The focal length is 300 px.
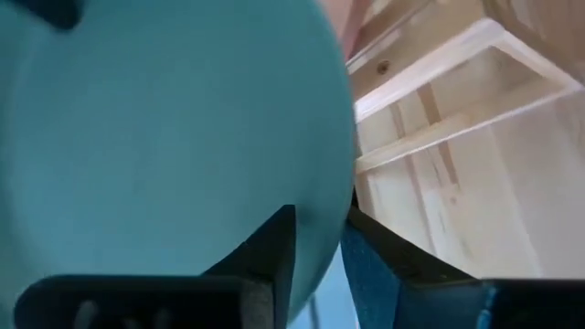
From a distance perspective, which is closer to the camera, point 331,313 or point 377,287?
point 377,287

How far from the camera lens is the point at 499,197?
0.270 meters

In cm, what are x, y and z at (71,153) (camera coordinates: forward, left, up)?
(14.8, 11.3, 0.7)

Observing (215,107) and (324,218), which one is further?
(215,107)

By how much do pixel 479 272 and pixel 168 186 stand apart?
11.51 inches

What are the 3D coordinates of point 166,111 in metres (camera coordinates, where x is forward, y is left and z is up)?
(0.134, 0.058, 0.025)

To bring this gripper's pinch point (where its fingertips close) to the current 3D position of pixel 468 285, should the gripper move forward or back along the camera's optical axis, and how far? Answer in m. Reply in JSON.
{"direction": "back", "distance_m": 0.067}

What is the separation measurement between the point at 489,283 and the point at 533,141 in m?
0.279

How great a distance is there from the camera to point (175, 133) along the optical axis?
13.4 cm

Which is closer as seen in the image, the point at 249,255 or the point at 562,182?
the point at 249,255

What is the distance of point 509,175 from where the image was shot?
263 millimetres

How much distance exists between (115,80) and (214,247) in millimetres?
92

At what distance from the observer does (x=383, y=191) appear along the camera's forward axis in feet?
1.241

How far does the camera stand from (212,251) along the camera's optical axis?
0.127 meters

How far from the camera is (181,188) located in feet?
0.440

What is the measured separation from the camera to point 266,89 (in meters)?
0.113

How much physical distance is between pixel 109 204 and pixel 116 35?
81 millimetres

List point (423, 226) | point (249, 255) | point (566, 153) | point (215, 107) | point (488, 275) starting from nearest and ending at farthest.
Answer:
point (249, 255), point (215, 107), point (566, 153), point (488, 275), point (423, 226)

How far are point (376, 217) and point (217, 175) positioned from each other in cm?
30.2

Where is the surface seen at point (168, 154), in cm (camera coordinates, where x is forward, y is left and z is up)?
(13.6, 5.8, 0.5)

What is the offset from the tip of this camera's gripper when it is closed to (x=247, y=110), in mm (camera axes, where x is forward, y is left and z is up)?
(9, 29, 42)

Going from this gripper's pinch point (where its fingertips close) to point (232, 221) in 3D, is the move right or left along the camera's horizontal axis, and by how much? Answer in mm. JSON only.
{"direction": "left", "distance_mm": 36}

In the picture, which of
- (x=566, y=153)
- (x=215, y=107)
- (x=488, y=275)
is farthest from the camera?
(x=488, y=275)

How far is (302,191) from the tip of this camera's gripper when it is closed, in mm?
12

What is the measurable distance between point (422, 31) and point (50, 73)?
18.9 cm

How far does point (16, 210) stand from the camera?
0.151 m

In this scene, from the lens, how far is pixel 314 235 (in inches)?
4.17
